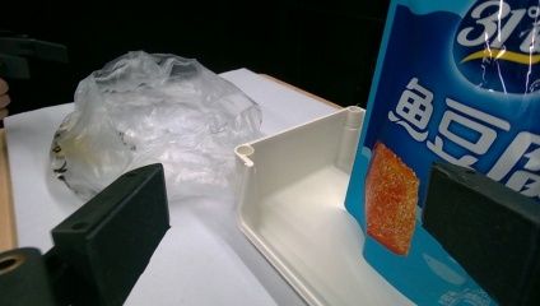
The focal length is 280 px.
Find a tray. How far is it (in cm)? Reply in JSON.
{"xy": [280, 191], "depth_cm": 33.0}
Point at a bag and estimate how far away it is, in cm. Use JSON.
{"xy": [159, 128], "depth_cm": 43.4}
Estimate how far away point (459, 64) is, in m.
0.168
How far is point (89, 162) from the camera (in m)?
0.289
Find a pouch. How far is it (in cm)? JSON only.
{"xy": [445, 128], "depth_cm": 18.0}
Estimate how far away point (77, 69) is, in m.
1.067
